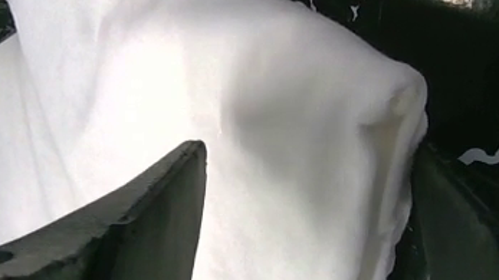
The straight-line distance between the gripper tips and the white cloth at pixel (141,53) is 6 centimetres.
